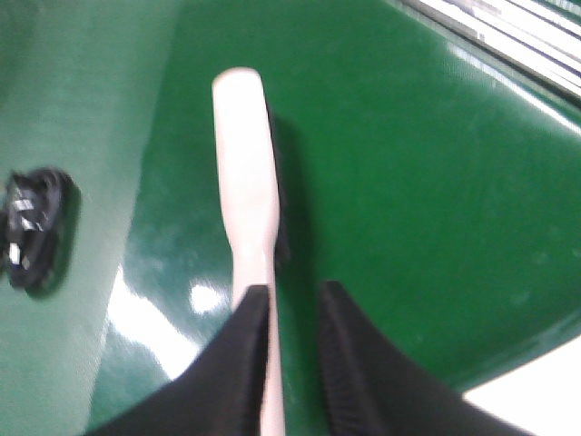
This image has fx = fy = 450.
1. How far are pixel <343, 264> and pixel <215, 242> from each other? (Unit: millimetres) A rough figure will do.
96
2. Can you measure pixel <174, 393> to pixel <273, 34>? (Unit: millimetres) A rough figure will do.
418
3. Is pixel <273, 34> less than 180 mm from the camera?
nope
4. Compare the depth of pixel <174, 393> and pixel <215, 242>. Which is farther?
pixel <215, 242>
